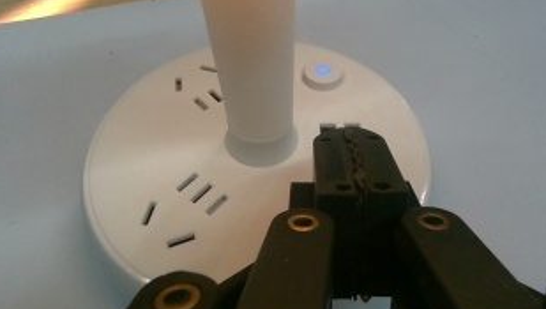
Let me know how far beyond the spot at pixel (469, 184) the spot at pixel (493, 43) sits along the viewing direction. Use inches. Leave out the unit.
2.2

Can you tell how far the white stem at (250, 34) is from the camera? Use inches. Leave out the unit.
3.5

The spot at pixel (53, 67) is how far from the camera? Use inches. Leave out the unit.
8.1

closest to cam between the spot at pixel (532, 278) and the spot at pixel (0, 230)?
spot at pixel (532, 278)

